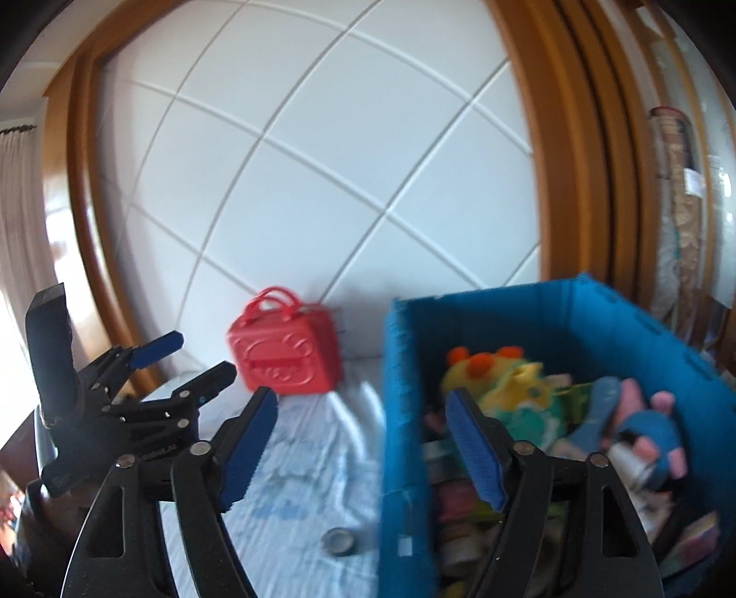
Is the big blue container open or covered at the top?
It is open at the top.
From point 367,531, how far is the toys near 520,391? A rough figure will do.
Roughly 346 millimetres.
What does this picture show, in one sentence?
Black robotic grippers with blue finger pads are in front of a pale surface holding a red case with a handle and a blue bin filled with soft toys and other items, with a white panelled wall behind.
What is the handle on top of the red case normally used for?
It is used for lifting and carrying the case by hand.
